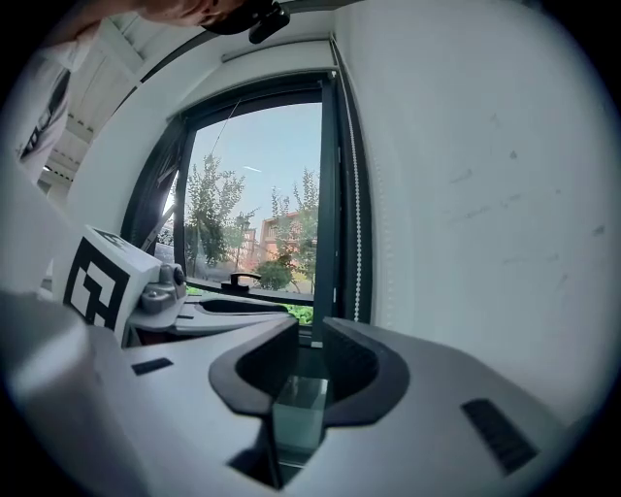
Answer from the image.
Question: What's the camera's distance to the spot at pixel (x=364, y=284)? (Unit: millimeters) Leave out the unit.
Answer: 186

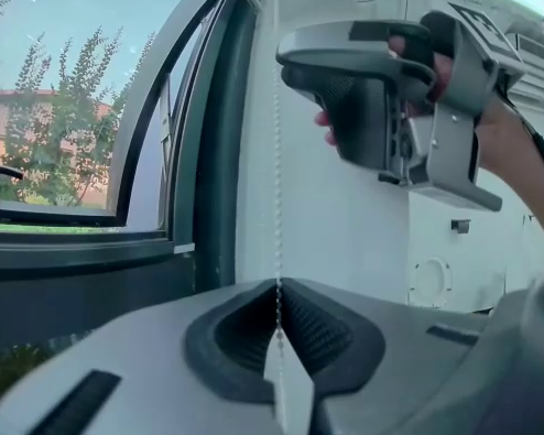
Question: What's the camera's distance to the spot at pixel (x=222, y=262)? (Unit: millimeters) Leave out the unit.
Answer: 224

